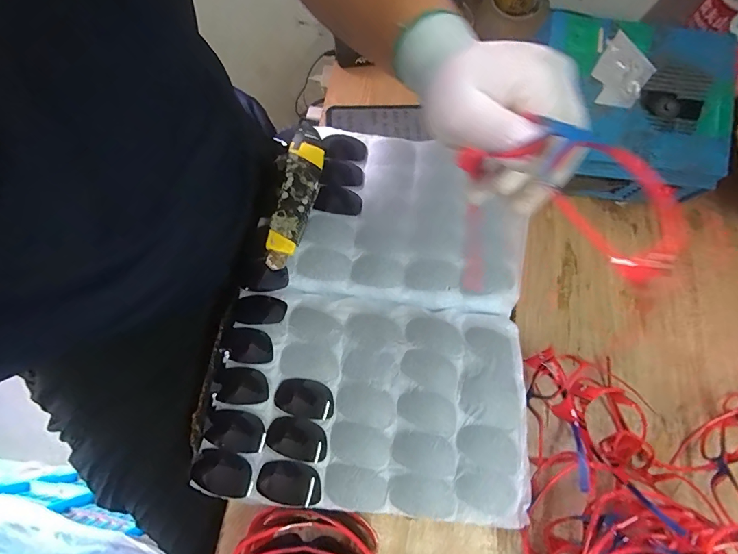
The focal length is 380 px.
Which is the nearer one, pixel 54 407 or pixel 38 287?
pixel 38 287

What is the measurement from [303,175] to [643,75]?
0.417 metres

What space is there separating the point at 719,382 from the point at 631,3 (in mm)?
592

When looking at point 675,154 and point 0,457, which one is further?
point 0,457

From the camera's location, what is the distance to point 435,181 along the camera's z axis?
0.422 meters

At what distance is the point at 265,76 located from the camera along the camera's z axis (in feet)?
2.995

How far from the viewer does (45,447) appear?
1214 millimetres

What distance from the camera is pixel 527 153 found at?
19.0cm

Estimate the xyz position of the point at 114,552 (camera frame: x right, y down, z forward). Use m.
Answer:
(-0.306, 0.332, 0.480)

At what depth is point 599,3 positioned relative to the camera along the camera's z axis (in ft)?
2.025

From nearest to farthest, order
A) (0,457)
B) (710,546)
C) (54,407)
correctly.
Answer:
1. (710,546)
2. (54,407)
3. (0,457)

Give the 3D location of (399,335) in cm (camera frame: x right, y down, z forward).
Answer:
(3.0, 5.6, 37.2)

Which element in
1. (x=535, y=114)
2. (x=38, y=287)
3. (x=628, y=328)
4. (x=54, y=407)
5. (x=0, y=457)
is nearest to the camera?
(x=535, y=114)

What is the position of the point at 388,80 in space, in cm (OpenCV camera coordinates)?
(2.9, -28.6, 55.1)

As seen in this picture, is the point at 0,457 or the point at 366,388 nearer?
the point at 366,388

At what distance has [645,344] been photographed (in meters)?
0.474

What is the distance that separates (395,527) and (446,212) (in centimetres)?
34.2

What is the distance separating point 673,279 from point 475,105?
45.9 cm

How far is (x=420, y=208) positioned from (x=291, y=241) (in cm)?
14.3

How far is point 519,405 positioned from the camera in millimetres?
351

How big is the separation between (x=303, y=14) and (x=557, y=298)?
0.727 meters

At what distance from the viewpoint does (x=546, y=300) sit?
496 millimetres

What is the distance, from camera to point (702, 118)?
0.456 metres
